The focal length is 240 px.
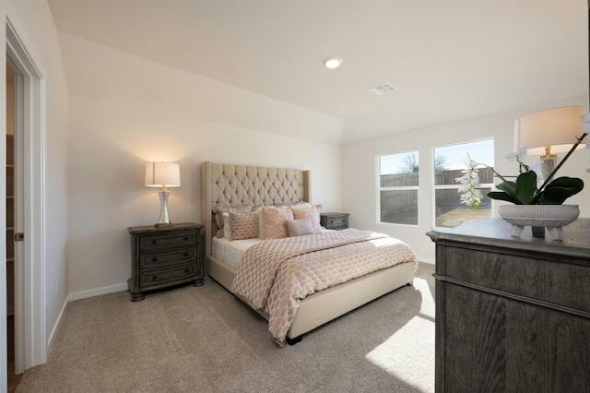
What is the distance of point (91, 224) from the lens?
115 inches

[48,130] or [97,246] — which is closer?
[48,130]

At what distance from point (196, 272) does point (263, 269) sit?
4.66ft

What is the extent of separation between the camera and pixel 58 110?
90.9 inches

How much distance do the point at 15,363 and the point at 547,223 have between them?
312 cm

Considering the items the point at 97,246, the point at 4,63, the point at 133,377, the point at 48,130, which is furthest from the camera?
the point at 97,246

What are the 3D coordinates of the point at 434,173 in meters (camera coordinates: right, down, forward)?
(2.42, -0.39, 4.19)

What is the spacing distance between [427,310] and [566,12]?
2.90 m

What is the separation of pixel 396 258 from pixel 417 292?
495 millimetres

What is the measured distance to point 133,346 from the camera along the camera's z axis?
1.96 m

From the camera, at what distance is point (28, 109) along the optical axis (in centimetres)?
170

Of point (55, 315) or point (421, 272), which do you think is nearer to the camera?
point (55, 315)

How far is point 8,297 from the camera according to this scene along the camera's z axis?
238cm

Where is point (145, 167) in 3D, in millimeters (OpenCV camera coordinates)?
(-1982, -384, 3191)

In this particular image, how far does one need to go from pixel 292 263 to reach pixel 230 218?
1532mm

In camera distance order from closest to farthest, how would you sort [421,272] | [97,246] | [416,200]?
[97,246]
[421,272]
[416,200]

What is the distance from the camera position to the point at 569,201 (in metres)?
3.01

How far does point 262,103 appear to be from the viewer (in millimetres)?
3766

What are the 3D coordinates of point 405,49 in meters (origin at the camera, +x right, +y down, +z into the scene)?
(1.12, -1.50, 2.46)

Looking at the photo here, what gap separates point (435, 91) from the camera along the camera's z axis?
3.47 m

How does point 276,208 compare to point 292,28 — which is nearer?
point 292,28

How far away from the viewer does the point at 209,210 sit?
138 inches

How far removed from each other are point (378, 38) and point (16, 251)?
3355 mm
